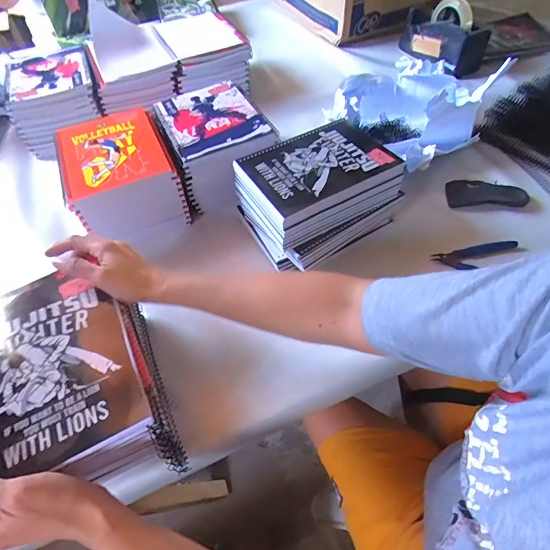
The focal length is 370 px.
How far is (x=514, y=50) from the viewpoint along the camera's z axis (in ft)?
2.754

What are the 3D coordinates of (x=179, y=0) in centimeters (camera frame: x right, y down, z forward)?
(-26.0, -74.9, 100.7)

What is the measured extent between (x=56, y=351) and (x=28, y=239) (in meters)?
0.330

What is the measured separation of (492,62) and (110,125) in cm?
86.4

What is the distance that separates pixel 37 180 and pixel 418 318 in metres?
0.733

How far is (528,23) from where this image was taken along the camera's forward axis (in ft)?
2.573

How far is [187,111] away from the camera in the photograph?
621 millimetres

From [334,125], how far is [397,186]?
0.141 meters

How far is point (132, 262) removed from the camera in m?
0.400

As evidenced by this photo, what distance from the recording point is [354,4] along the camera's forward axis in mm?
843

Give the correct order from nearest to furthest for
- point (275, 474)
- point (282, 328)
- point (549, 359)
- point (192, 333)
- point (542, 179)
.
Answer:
point (549, 359) < point (282, 328) < point (192, 333) < point (542, 179) < point (275, 474)

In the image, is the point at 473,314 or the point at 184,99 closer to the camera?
the point at 473,314

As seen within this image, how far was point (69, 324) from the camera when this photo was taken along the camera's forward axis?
0.377 metres

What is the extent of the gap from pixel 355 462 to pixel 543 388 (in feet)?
1.192

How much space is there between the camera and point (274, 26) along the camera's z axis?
3.624 ft

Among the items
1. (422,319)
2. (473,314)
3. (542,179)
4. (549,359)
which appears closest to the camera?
(549,359)

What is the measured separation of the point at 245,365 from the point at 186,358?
0.078 meters

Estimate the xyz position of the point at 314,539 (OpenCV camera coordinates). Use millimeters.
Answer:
(108, 715, 1000)

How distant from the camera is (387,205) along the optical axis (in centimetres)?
54.6

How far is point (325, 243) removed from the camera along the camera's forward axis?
0.511 meters

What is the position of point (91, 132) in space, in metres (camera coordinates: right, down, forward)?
(-0.295, -0.229, 0.595)

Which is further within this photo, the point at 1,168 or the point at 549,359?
the point at 1,168

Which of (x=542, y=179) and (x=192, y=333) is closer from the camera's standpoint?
(x=192, y=333)
